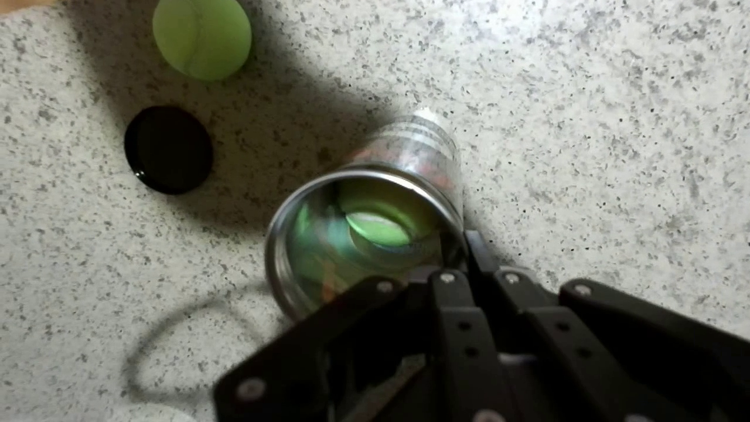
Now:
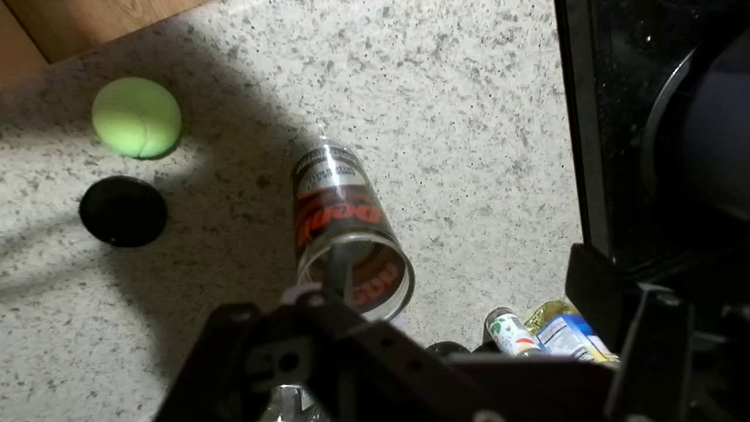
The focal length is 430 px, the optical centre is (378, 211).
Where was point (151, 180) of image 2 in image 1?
[205, 122]
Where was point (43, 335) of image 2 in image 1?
[56, 269]
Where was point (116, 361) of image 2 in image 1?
[116, 327]
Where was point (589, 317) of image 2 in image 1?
on the gripper
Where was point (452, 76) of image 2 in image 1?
[600, 71]
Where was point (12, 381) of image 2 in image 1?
[16, 311]
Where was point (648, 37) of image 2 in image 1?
out of view
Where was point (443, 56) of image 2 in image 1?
[594, 41]
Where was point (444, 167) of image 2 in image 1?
[562, 198]
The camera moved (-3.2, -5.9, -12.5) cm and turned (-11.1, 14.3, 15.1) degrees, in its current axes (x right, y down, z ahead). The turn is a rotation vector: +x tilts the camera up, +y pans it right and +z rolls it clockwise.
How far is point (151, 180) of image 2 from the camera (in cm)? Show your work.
Match in image 1: (205, 122)
Lens distortion: small
Without the rotation = (205, 122) rotated by (11.1, -14.3, -15.1) degrees = (14, 85)
Disparity in x = 14 - 151 = -137 px
Pixels from centre = 14 - 378 = -364 px
Depth = (focal length * move right - pixels from centre * move ahead) / disparity = (430 * (-3.2) - (-364) * (-12.5)) / (-137) = (-1376 - 4550) / (-137) = -5926 / (-137) = 43.3 cm
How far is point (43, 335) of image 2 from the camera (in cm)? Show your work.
Match in image 1: (56, 269)
Lens distortion: small
Without the rotation = (56, 269) rotated by (11.1, -14.3, -15.1) degrees = (-115, 306)
Disparity in x = -115 - 43 = -158 px
Pixels from centre = -115 - 378 = -493 px
Depth = (focal length * move right - pixels from centre * move ahead) / disparity = (430 * (-3.2) - (-493) * (-12.5)) / (-158) = (-1376 - 6162.5) / (-158) = -7538.5 / (-158) = 47.7 cm
